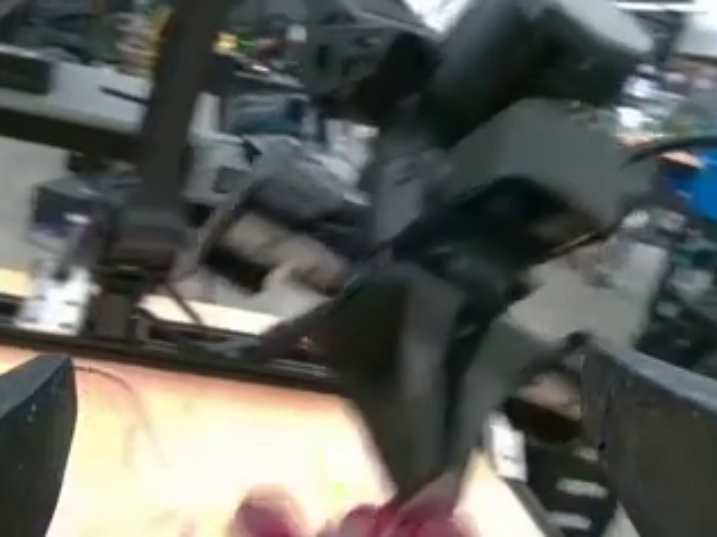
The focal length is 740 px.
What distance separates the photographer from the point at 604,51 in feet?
0.949

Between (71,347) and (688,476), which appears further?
(71,347)

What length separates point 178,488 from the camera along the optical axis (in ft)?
1.712

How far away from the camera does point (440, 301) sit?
0.260m

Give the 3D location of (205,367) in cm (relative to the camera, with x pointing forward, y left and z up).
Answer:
(69.0, 14.6, -9.4)

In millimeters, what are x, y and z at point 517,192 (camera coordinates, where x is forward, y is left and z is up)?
(261, -53, 26)

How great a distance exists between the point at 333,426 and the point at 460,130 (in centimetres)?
40.9

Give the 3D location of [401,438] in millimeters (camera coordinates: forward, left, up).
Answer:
(245, -13, -55)

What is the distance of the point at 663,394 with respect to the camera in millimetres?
94

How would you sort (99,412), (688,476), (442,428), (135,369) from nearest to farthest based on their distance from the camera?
(688,476) < (442,428) < (99,412) < (135,369)

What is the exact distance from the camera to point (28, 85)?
102.9cm

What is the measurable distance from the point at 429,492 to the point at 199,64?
1.489 feet

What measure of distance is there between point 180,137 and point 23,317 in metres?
0.226

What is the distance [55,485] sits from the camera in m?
0.096

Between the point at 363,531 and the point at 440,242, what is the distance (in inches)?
4.20

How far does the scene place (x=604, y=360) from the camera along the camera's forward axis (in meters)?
0.109

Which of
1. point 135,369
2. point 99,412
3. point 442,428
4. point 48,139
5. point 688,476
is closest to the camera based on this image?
point 688,476

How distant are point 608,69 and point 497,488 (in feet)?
1.481

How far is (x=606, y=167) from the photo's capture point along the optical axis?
0.262 meters

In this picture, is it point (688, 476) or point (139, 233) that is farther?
point (139, 233)

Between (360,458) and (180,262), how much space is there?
0.773 ft

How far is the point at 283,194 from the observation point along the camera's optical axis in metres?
0.256

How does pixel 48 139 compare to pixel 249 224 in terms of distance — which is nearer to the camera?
pixel 249 224
